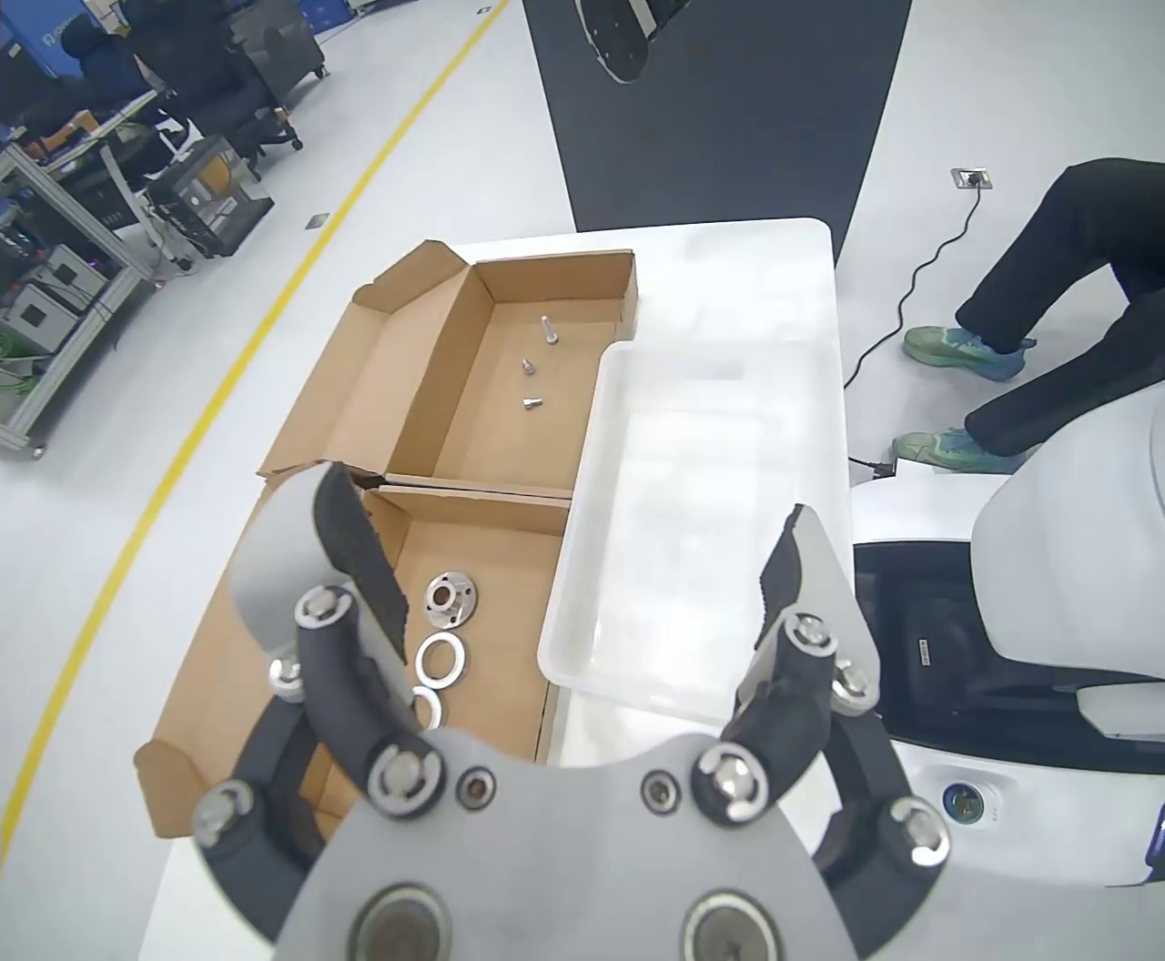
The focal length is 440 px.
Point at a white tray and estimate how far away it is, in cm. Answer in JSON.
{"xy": [702, 449], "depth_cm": 44.6}
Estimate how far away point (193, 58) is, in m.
2.319
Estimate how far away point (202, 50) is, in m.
2.325
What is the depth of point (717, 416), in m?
0.459
